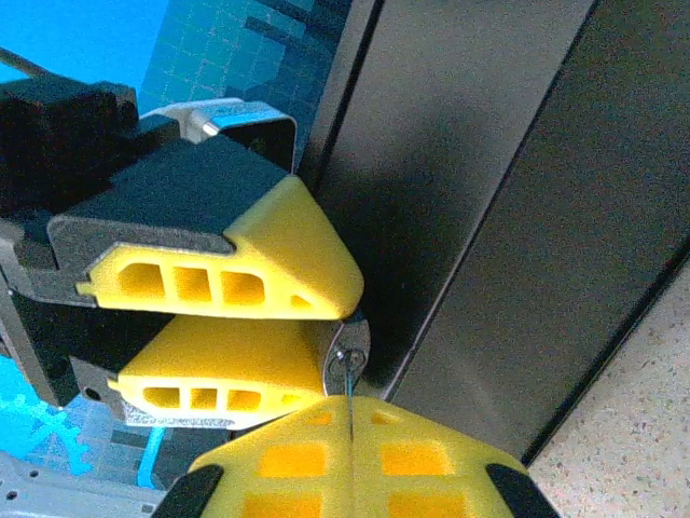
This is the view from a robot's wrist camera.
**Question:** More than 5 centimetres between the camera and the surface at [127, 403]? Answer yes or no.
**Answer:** yes

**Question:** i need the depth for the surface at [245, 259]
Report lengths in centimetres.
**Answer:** 9.5

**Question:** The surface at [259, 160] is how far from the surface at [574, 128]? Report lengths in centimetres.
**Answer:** 8.5

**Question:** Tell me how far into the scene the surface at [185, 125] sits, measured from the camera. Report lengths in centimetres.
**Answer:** 17.2

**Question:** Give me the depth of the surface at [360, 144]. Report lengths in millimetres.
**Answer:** 134

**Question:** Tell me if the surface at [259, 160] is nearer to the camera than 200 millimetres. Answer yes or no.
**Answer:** yes

